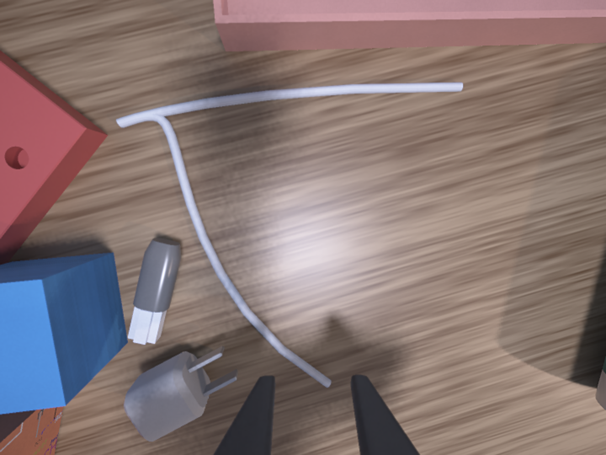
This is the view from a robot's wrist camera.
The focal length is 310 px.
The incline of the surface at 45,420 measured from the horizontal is 90°.
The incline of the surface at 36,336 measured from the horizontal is 0°.
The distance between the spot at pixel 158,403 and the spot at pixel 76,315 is 0.05 metres.
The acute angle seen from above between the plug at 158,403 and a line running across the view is 27°.
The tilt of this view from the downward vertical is 8°.
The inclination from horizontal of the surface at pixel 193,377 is 90°.
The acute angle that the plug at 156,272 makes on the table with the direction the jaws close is 75°.
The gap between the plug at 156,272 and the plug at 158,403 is 0.01 metres.
